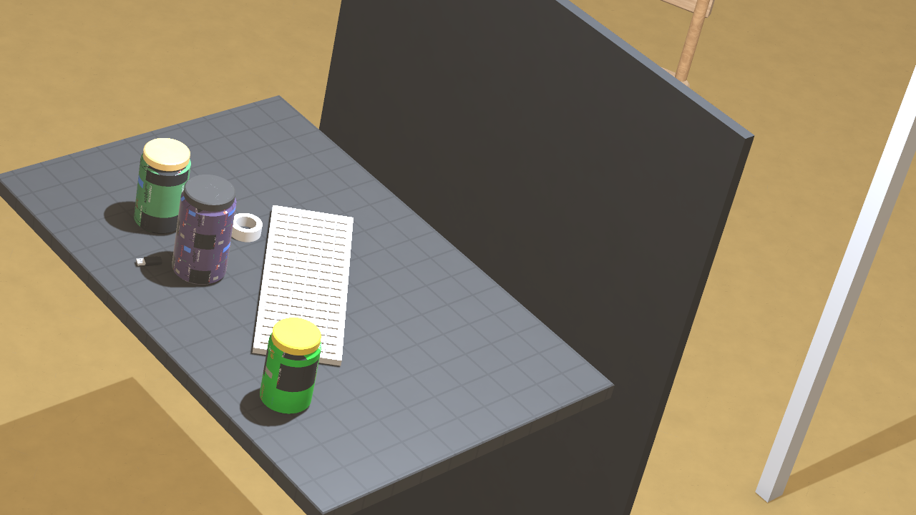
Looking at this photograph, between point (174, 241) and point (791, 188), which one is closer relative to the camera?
point (174, 241)

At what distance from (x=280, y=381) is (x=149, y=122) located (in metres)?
2.211

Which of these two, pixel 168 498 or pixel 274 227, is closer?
pixel 274 227

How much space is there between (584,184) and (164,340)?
69.7cm

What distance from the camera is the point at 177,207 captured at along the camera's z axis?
3.119m

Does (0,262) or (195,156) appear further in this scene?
(0,262)

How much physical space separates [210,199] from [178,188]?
13.4cm

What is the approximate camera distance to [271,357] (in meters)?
2.819

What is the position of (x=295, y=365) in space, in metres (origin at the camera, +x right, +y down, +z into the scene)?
(-0.224, 0.149, 2.807)

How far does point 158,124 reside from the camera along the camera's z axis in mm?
4923

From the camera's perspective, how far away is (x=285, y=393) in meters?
2.838

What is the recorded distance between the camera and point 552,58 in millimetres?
3134

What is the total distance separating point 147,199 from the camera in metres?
3.103

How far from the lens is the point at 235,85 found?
512.4 cm

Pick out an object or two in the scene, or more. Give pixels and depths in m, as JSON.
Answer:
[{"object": "jar", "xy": [204, 229], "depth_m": 2.994}]

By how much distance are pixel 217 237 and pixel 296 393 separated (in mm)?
306

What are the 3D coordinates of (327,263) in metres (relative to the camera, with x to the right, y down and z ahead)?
(-0.201, 0.009, 3.135)

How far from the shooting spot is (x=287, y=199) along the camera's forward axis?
3278mm
